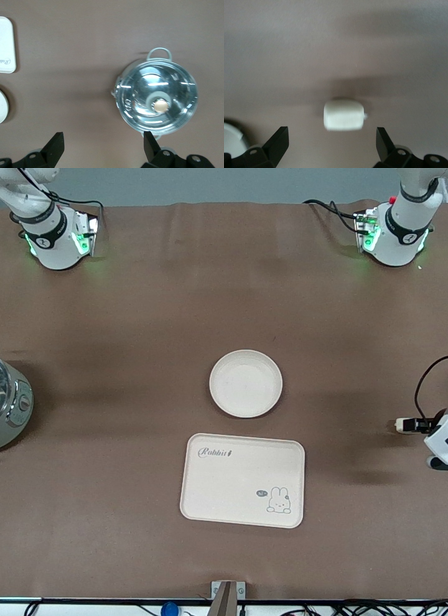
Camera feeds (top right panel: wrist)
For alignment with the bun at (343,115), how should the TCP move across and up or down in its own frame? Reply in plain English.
Just 0.013 metres right and 0.004 metres up.
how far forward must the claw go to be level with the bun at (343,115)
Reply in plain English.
0.058 metres more.
